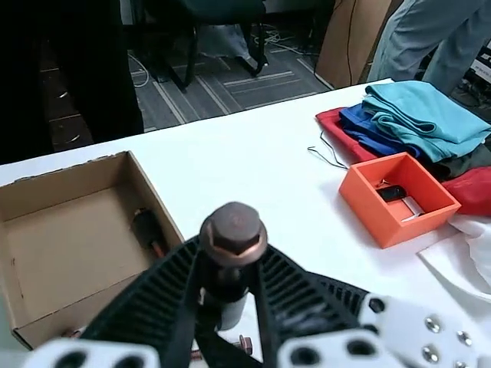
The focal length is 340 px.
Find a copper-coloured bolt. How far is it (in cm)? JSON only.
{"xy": [232, 234], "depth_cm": 11.4}
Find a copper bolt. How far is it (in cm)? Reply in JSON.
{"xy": [244, 340], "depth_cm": 32.4}
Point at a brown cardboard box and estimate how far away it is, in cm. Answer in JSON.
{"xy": [70, 249], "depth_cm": 37.6}
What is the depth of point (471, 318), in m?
0.386
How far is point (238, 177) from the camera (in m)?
0.483
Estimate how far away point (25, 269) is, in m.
0.355
